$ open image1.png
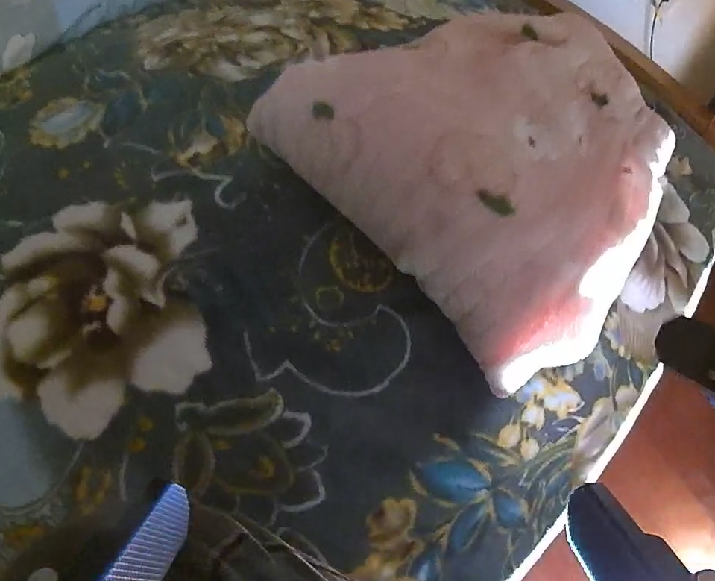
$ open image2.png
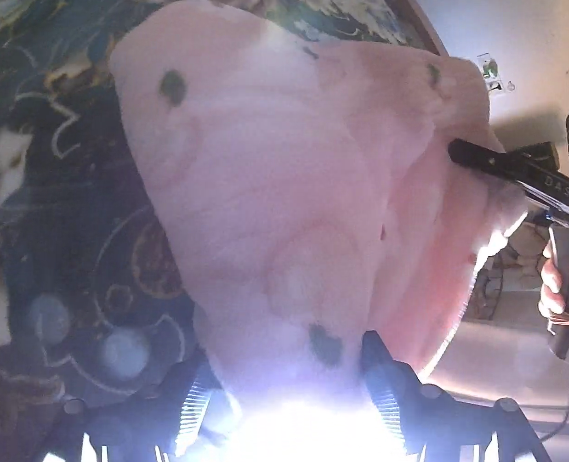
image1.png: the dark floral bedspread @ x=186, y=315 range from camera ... 26 cm.
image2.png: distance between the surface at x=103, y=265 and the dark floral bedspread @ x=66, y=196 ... 5 cm.
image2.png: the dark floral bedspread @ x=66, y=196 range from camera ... 14 cm.
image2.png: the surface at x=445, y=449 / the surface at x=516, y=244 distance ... 174 cm.
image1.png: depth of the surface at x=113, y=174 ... 30 cm.
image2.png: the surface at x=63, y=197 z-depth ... 14 cm.
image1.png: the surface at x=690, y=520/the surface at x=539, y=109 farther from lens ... The surface at x=690, y=520.
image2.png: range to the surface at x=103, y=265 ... 15 cm.
